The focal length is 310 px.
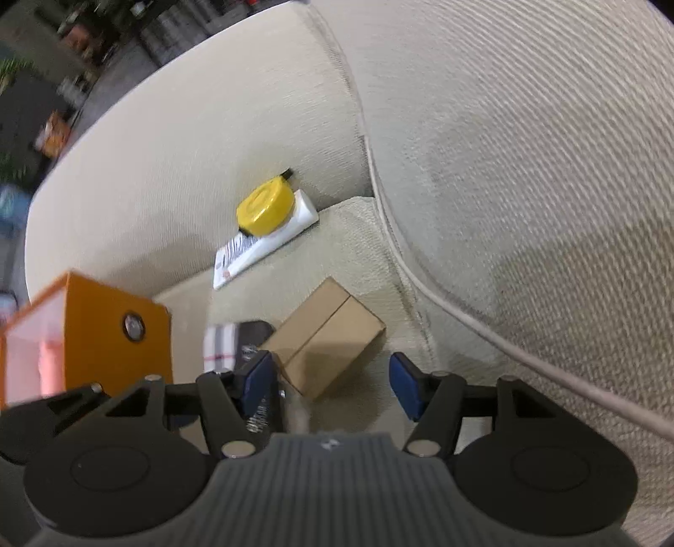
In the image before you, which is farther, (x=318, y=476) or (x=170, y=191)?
(x=170, y=191)

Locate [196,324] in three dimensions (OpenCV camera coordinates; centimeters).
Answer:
(-13.1, 3.7, 27.9)

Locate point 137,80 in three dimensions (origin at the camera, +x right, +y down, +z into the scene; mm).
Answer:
(-1434, -1498, 1599)

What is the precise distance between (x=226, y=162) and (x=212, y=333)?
6.38 inches

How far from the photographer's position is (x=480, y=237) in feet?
0.397

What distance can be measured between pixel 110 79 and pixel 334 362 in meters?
3.542

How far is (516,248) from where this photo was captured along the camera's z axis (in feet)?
0.327

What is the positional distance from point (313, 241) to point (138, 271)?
0.223m

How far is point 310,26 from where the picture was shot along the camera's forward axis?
25.6 cm

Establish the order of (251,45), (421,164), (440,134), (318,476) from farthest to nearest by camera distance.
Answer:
(251,45), (421,164), (440,134), (318,476)

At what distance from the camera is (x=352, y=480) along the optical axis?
5.1 centimetres

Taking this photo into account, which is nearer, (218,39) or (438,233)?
(438,233)

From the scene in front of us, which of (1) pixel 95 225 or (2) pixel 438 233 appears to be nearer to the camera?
(2) pixel 438 233

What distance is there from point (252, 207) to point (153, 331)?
0.508 ft

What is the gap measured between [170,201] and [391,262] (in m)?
0.232

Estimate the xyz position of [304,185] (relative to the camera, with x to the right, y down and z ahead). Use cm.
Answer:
(-2.7, -9.4, 28.6)

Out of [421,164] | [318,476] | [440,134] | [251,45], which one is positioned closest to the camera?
[318,476]

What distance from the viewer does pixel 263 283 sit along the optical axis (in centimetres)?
27.0

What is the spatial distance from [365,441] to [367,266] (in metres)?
0.196

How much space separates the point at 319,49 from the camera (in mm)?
252

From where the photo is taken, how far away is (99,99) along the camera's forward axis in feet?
6.153

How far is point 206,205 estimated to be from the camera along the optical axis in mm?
290

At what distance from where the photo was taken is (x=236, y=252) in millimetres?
288
